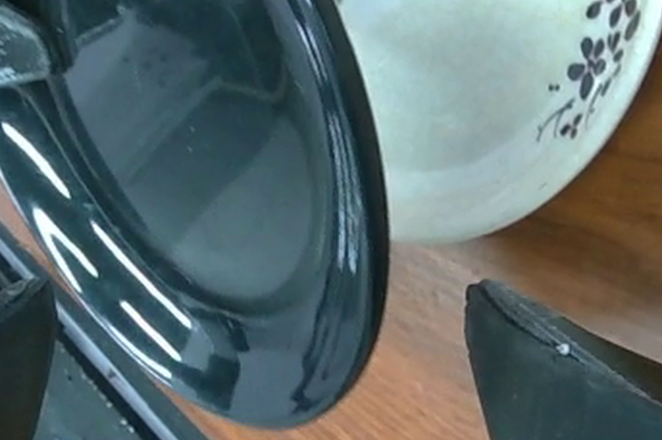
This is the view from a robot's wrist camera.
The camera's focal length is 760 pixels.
Should the jaws be shifted right to match up with the dark plate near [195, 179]? no
So how far away from us is the dark plate in this picture, in m? 0.162 m
